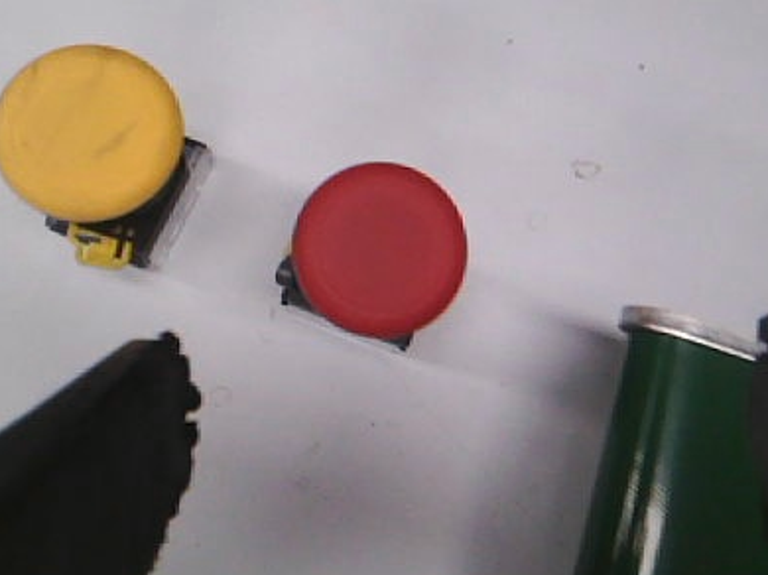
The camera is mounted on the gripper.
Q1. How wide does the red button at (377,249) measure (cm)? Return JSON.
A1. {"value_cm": 3.9}

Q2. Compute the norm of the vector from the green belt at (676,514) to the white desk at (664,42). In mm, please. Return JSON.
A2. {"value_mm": 159}

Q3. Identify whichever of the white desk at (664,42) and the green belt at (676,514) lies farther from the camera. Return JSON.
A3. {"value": "white desk"}

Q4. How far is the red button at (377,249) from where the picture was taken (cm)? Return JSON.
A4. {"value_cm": 21.1}

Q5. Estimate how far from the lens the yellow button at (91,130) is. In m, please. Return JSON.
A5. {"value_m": 0.206}

